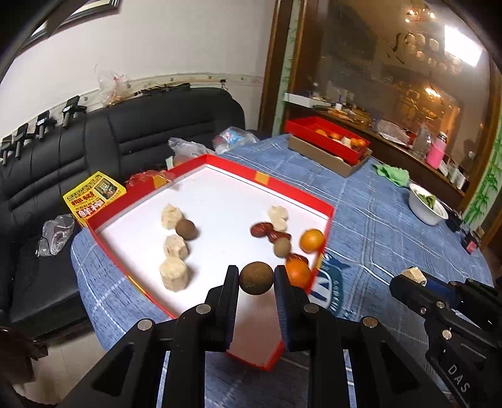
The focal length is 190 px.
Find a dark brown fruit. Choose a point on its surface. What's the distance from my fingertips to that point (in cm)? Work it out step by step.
Where the fingertips would meet: pixel (252, 273), depth ≈ 13.1 cm
Dark brown fruit: pixel (257, 275), depth ≈ 11.4 cm
Ahead = object depth − fingertip depth = 11.4 − 13.1 = -1.7 cm
Right of the fingertips ≈ 0.3 cm
Down from the fingertips ≈ -0.3 cm
Distance = √(ahead² + right² + down²) = √((-1.7)² + 0.3² + (-0.3)²) = 1.8 cm
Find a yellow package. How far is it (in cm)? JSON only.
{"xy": [100, 190], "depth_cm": 61.1}
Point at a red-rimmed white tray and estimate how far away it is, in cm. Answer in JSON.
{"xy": [223, 196], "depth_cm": 30.7}
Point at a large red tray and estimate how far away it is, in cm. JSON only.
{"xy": [304, 128], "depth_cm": 49.5}
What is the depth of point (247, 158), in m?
0.44
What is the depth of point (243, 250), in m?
0.23
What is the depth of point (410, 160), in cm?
64.2
